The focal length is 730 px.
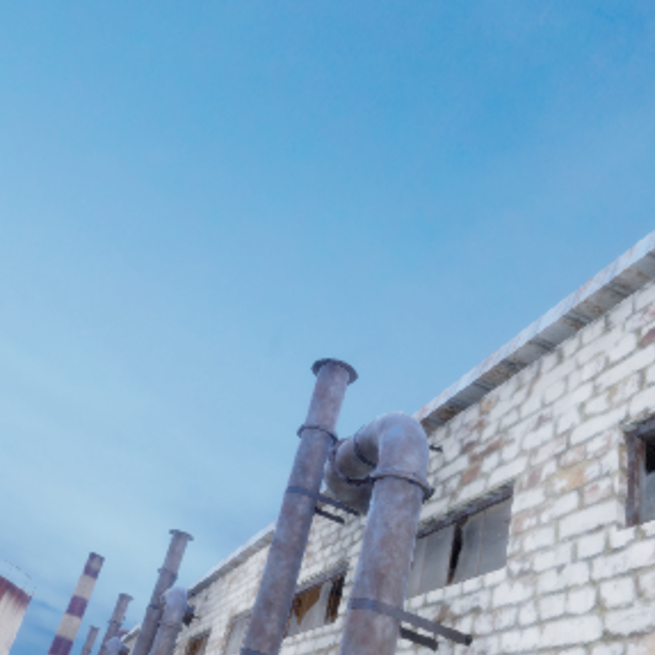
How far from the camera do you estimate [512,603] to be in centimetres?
744

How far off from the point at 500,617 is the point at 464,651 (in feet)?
2.20

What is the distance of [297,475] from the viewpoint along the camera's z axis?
12.5m

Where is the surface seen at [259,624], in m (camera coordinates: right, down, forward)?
(-1.10, 4.66, 11.01)

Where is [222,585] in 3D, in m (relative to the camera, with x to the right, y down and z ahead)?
(-3.04, 7.41, 20.06)

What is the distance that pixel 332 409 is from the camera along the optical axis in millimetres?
13358

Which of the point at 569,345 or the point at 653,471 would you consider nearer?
the point at 569,345

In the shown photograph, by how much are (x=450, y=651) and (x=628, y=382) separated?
3461mm

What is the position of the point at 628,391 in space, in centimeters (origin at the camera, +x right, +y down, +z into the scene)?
(280, 65, 731)

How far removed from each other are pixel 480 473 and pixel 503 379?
1.26 meters

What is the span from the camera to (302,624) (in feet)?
48.0

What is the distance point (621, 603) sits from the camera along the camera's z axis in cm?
612

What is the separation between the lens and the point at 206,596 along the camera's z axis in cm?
2128

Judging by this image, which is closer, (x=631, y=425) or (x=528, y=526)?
(x=631, y=425)

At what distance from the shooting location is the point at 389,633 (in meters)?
7.56

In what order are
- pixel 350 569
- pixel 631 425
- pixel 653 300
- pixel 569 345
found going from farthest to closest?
pixel 350 569
pixel 569 345
pixel 653 300
pixel 631 425

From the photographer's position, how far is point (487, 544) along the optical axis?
14.3m

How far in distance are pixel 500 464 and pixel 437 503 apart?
1436mm

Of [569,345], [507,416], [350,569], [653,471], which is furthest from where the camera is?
[350,569]

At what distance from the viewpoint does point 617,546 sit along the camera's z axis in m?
6.47

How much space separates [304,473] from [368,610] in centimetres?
499

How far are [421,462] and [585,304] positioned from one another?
2.50 meters

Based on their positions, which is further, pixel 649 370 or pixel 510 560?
pixel 510 560
